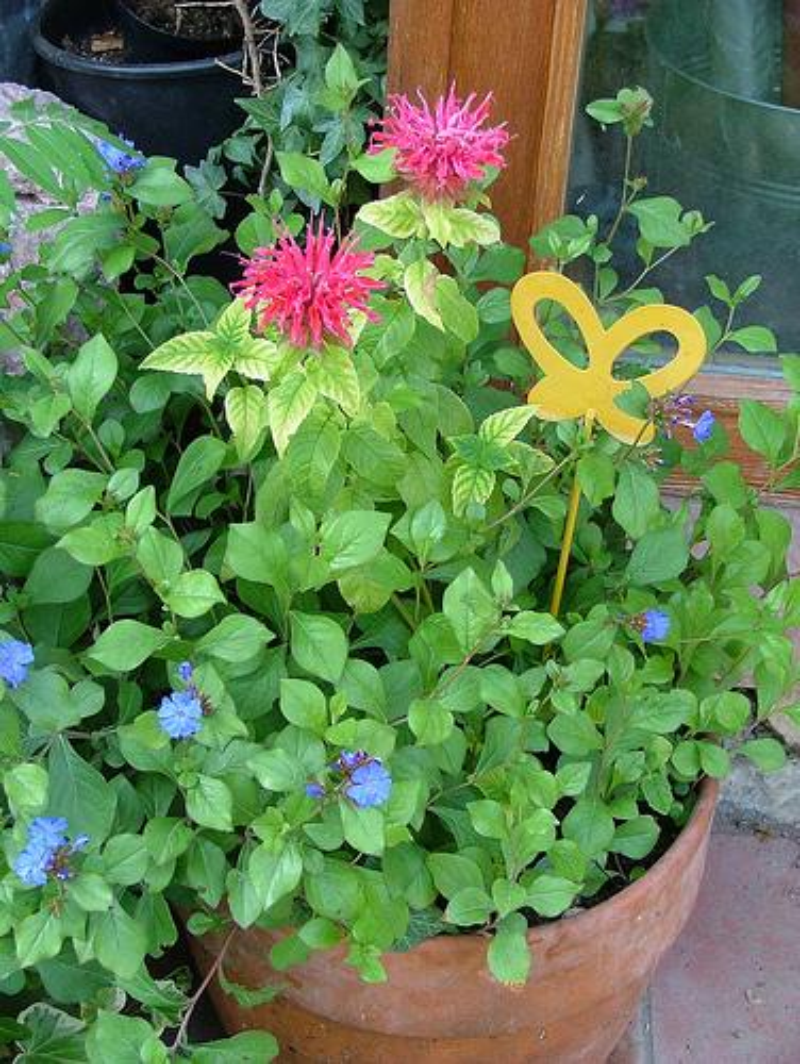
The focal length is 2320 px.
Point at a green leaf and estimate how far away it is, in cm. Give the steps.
Position in the image: (79, 792)
Edge pixels: (54, 741), (103, 839)
Apparent size = √((103 - 54)² + (839 - 741)²) = 110 px
Physical size ≈ 4.8 cm
Depth = focal length · physical size / apparent size = 2320 · 4.8 / 110 = 101.2 cm
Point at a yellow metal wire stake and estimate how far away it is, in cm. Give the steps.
Position in the image: (569, 528)
Edge pixels: (554, 616), (590, 411)
Apparent size = √((590 - 554)² + (616 - 411)²) = 208 px
Physical size ≈ 9.9 cm
Depth = focal length · physical size / apparent size = 2320 · 9.9 / 208 = 110.4 cm
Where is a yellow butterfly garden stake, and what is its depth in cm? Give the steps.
Position in the image: (596, 373)
Edge pixels: (558, 611), (579, 288)
Apparent size = √((579 - 558)² + (611 - 288)²) = 324 px
Physical size ≈ 14.5 cm
Depth = focal length · physical size / apparent size = 2320 · 14.5 / 324 = 103.8 cm
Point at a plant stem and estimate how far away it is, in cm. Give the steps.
Position in the image: (201, 992)
Edge pixels: (171, 1054), (235, 928)
Apparent size = √((235 - 171)² + (1054 - 928)²) = 141 px
Physical size ≈ 6.5 cm
Depth = focal length · physical size / apparent size = 2320 · 6.5 / 141 = 107.0 cm
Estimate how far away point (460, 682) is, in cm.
103.6
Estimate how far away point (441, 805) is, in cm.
110.2
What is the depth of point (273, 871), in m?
0.98
